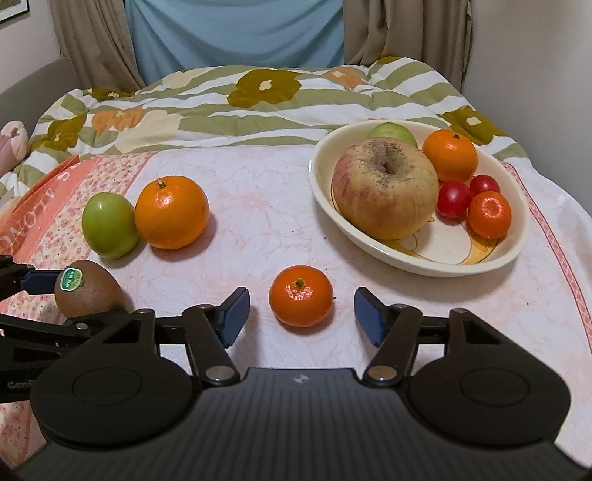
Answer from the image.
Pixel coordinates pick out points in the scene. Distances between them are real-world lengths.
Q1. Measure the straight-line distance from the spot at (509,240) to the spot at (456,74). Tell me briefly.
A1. Roughly 133.3 centimetres.

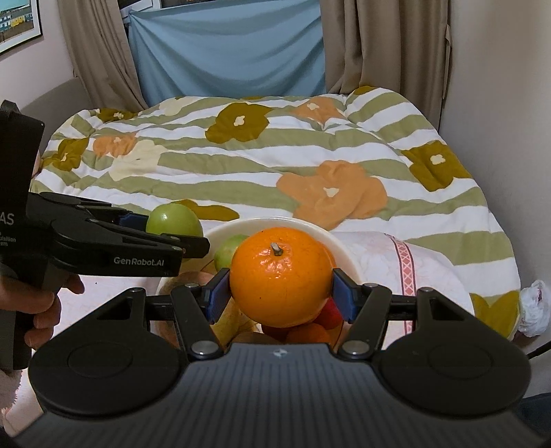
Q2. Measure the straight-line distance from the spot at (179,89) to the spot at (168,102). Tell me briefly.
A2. Roughly 26.1 centimetres.

